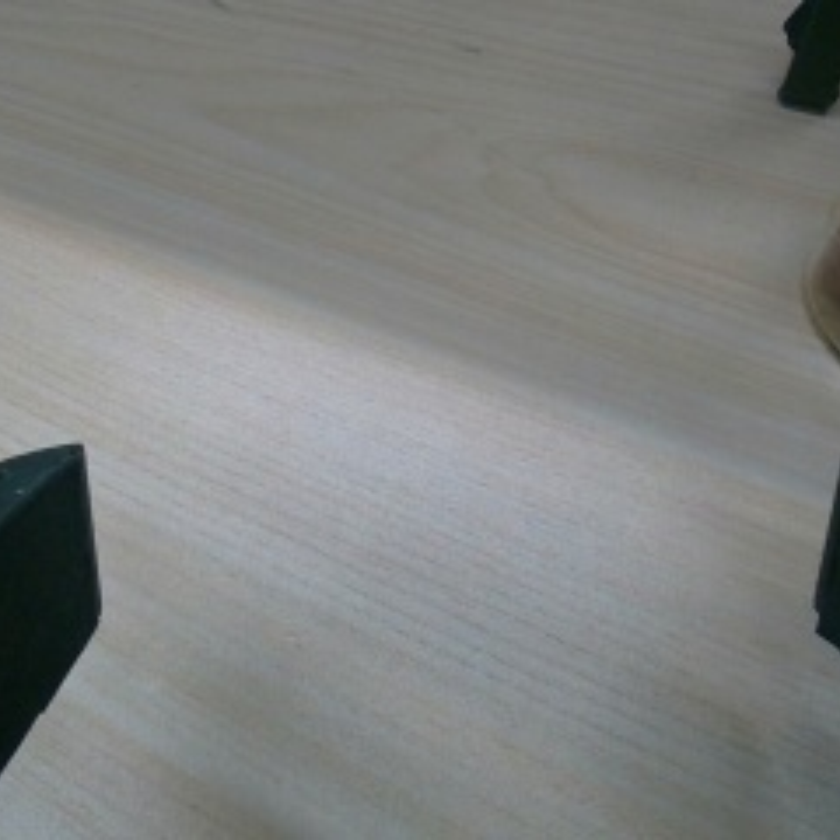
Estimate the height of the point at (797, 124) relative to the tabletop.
0.0 centimetres
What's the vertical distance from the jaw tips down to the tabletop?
1.8 centimetres
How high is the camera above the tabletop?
11.3 centimetres
